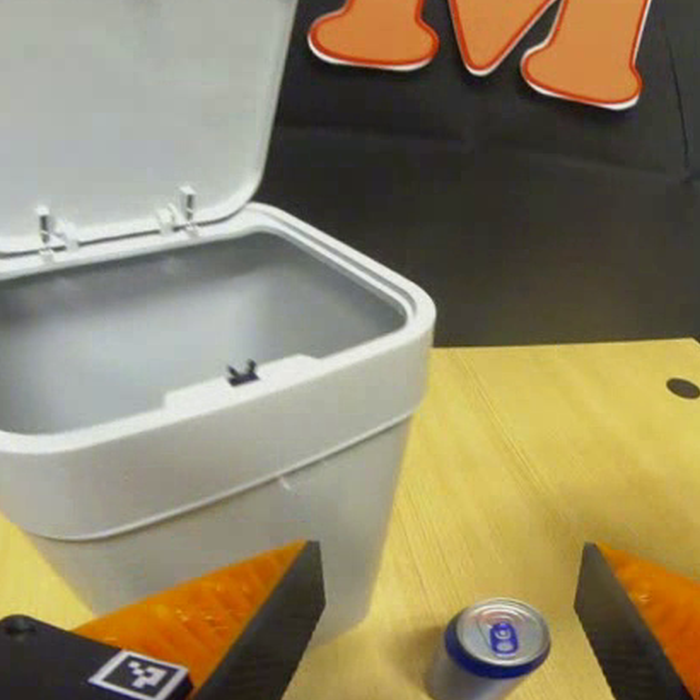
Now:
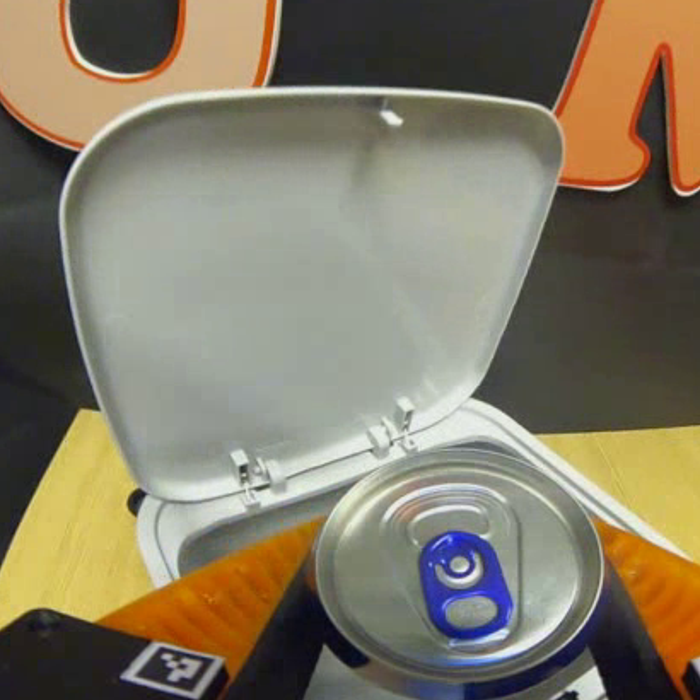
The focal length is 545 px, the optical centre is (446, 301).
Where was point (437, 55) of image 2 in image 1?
out of view
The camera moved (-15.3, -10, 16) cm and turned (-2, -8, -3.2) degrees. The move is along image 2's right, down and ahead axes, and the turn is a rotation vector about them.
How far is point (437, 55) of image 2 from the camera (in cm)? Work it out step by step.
Match in image 1: out of view, so can't triangulate
Estimated depth ≈ 33.0 cm
